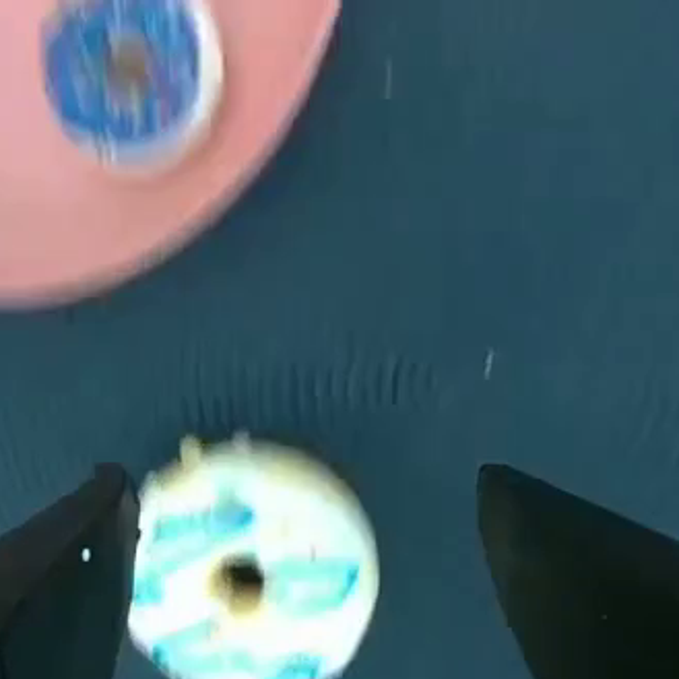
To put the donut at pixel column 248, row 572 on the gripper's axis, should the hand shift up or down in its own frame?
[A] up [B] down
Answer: B
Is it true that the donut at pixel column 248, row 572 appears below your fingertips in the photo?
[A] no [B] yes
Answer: B
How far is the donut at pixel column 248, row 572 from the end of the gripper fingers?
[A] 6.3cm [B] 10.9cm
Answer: B
